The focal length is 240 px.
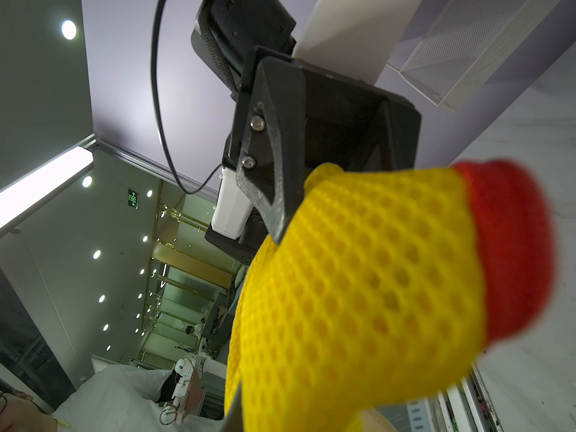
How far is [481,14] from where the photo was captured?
437mm

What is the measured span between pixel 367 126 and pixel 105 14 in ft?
2.411

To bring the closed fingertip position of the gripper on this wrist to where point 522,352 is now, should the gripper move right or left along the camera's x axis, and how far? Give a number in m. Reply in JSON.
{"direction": "right", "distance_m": 0.328}

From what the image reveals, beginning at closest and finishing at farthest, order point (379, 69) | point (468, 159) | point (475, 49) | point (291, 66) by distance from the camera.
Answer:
1. point (291, 66)
2. point (379, 69)
3. point (475, 49)
4. point (468, 159)

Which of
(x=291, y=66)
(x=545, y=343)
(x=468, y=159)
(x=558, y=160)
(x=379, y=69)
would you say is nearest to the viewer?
(x=291, y=66)

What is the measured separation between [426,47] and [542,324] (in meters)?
0.474

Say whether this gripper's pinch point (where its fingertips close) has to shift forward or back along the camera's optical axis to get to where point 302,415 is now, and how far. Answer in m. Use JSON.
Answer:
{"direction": "back", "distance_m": 0.052}

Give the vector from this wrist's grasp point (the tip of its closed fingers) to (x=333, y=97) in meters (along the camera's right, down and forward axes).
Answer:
(0.029, -0.107, 0.033)

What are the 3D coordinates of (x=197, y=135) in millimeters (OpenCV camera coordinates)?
(-274, -225, 707)

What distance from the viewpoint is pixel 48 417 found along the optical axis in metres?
0.686

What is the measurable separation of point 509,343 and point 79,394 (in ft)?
3.899

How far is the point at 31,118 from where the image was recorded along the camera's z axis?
169.9 centimetres

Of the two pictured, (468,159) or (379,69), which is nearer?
(379,69)

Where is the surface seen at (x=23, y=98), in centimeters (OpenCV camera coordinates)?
(-187.4, -77.9, 158.2)

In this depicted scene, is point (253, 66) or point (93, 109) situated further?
point (93, 109)

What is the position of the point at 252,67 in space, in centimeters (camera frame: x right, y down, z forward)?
(-2.0, -7.6, 13.0)

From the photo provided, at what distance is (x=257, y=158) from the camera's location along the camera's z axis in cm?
12.4

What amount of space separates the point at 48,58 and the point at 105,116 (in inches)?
66.52

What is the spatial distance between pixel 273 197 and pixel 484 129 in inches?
27.45

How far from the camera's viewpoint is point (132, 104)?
0.667 metres

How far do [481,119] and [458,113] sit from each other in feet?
0.166

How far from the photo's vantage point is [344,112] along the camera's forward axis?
0.441ft

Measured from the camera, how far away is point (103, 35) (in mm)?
563

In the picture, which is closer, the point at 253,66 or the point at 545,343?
the point at 253,66

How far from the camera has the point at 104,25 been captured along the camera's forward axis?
548 millimetres

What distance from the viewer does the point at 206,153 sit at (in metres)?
0.743

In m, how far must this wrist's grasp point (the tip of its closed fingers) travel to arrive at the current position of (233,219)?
0.315
